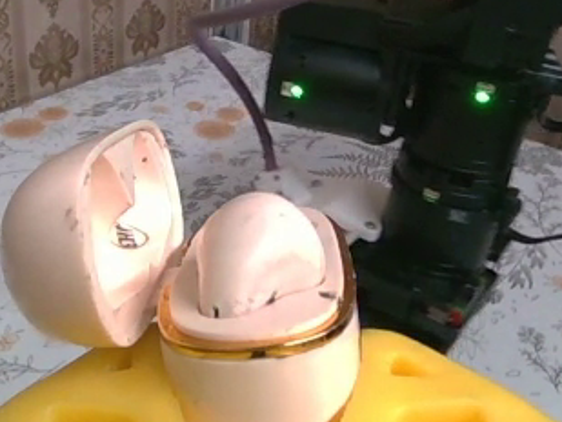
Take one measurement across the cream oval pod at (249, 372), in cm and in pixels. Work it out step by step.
Actual size ≈ 1.9 cm
Opposite edges: (172, 381), (358, 361)
Size in pixels = √((358 - 172)² + (381 - 361)²) = 187 px
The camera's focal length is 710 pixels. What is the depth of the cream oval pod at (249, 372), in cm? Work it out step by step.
Depth = focal length × actual size / size in pixels = 710 × 1.9 / 187 = 7.2 cm
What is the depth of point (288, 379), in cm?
6.7
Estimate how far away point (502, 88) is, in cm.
31.5
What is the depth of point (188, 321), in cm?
7.2
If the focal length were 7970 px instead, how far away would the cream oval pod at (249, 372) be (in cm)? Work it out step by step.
Depth = focal length × actual size / size in pixels = 7970 × 1.9 / 187 = 81.0 cm
